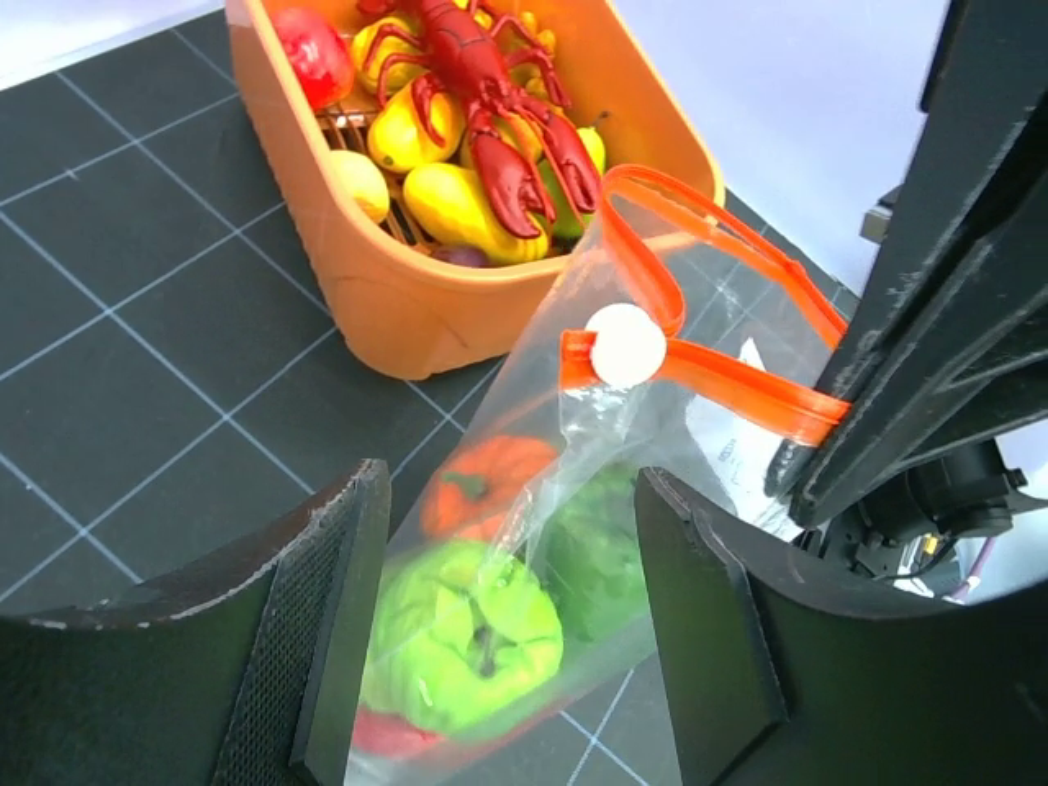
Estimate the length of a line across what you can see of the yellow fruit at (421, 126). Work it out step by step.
Actual size ~ 7.4 cm
Edge pixels: (388, 170), (446, 95)
Size in pixels = sqrt((446 - 388)**2 + (170 - 95)**2) = 95 px
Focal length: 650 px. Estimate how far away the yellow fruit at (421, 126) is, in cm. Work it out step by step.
Distance = focal length * actual size / size in pixels = 650 * 7.4 / 95 = 50.6 cm
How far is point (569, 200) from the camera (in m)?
0.479
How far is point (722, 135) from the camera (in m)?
0.762
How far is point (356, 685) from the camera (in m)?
0.119
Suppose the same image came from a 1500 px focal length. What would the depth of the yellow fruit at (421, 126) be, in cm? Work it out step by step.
Distance = focal length * actual size / size in pixels = 1500 * 7.4 / 95 = 116.8 cm
